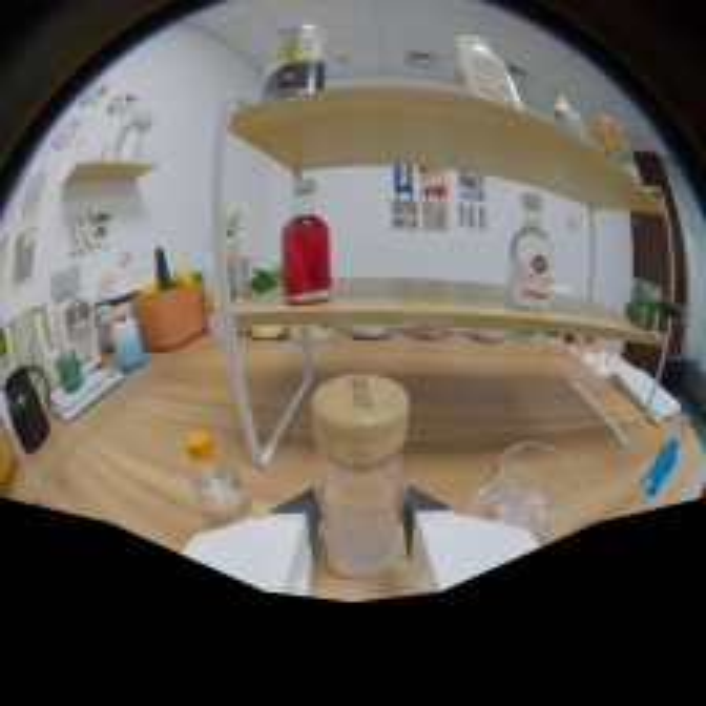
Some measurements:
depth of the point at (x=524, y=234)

6.6in

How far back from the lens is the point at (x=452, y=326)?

7.0in

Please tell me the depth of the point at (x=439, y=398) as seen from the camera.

14.7in

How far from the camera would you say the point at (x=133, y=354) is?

18.7in

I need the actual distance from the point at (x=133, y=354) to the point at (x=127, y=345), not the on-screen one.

1.1in

